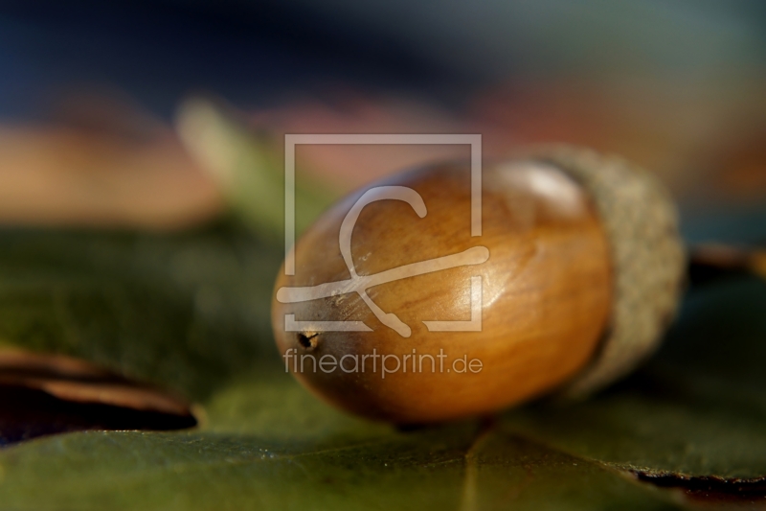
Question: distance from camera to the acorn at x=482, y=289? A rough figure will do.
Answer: approximately 2 inches

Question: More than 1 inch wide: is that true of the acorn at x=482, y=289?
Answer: no

